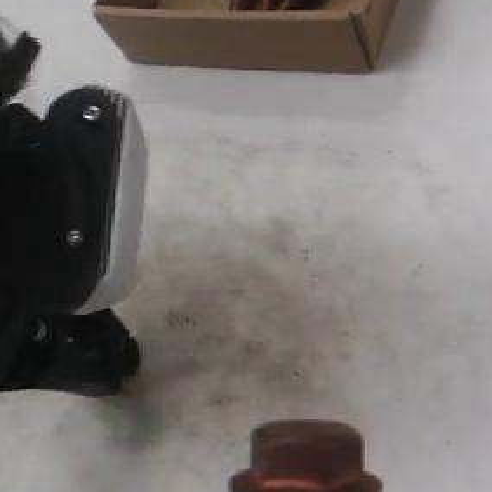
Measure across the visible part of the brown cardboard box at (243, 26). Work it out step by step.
True span: about 15.5 cm
Edges: (103, 26), (388, 26)
Span in the image = 388 - 103 = 285 px
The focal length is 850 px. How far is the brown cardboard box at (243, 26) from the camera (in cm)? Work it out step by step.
Distance = focal length * true span / span in the image = 850 * 15.5 / 285 = 46.2 cm
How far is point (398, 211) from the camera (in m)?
0.400
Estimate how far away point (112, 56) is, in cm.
50.0
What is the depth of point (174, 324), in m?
0.413
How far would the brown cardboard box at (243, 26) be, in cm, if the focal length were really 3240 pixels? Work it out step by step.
Distance = focal length * true span / span in the image = 3240 * 15.5 / 285 = 176.2 cm
